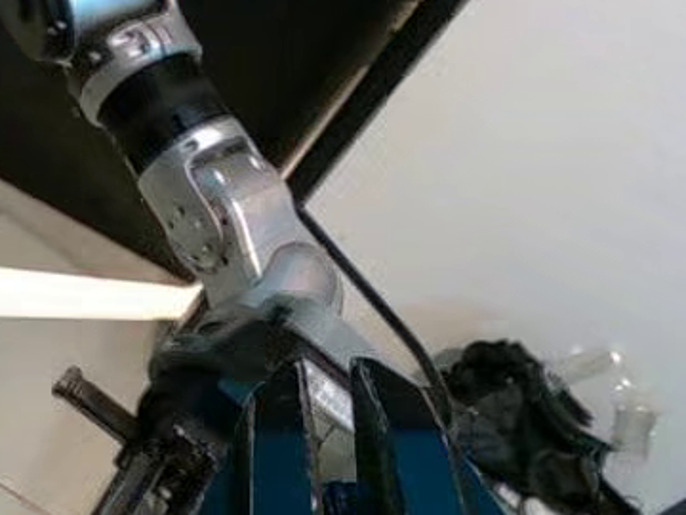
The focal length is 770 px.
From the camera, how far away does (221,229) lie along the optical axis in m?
0.324

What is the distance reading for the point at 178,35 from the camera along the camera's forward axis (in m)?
0.340

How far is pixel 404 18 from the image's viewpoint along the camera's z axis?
42.72 inches

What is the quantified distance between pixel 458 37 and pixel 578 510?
0.659m

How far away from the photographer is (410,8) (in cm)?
108.6

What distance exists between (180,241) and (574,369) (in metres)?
0.933

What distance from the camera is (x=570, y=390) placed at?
3.758 ft

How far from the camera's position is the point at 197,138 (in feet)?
1.084

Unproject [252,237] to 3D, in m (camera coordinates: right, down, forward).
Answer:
(-0.039, -0.008, 0.324)

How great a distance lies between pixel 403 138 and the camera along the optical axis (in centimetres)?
108.9

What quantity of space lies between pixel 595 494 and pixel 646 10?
641 mm

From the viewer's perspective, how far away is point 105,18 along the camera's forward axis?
32.2 centimetres

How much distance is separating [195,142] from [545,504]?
91.0cm

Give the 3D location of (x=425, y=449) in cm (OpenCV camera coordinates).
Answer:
(0.9, 2.0, 8.3)

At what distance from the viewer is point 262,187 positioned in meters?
0.335

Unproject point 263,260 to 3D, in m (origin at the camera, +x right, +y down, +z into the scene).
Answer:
(-0.034, 0.001, 0.324)
